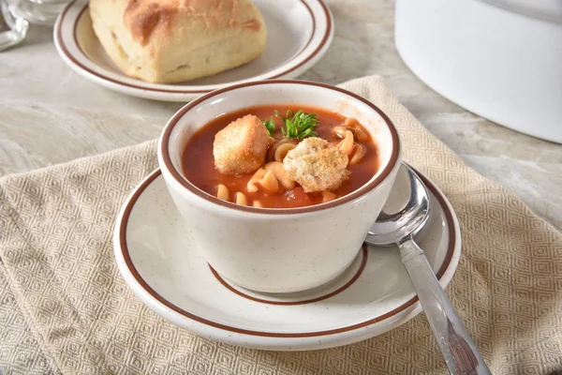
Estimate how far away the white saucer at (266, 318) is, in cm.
51.3
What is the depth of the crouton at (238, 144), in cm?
51.9
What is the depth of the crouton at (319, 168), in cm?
50.3
